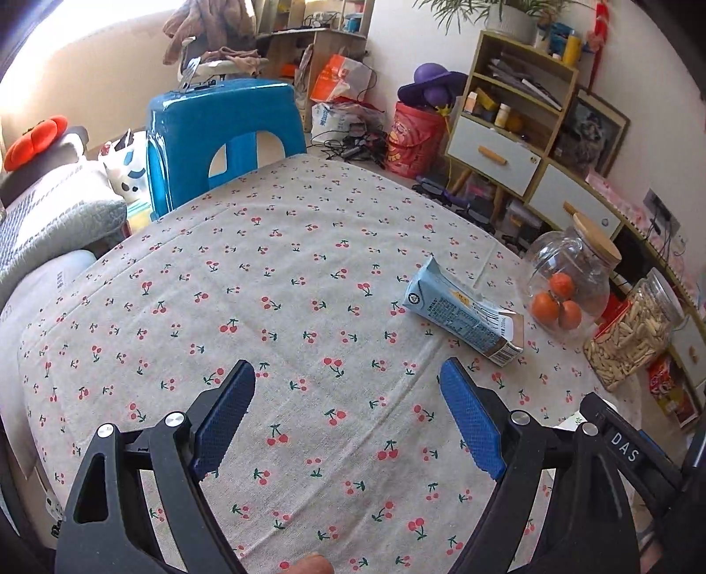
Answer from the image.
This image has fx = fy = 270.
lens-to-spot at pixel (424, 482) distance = 6 inches.
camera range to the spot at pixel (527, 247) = 33 inches.
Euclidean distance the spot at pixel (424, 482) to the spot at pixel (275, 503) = 4 inches.
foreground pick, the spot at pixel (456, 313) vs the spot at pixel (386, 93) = The spot at pixel (456, 313).
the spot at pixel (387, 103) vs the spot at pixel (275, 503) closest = The spot at pixel (275, 503).
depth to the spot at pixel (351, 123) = 52 inches.
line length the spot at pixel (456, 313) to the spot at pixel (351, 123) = 57 inches.
